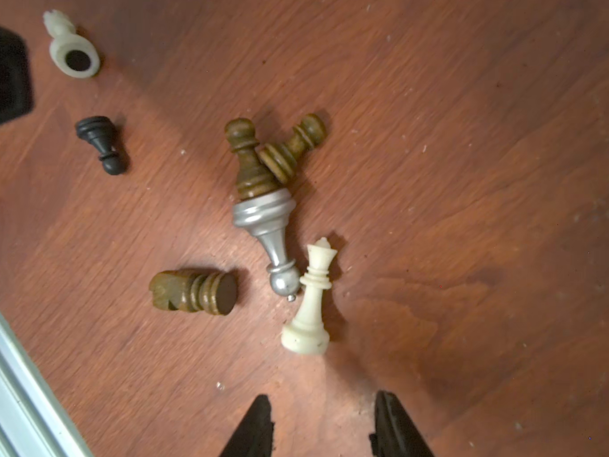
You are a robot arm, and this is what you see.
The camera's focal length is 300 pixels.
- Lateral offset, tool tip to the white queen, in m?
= left by 0.008
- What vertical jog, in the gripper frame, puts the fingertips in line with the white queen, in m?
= up by 0.018
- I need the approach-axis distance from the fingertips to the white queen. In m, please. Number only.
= 0.034
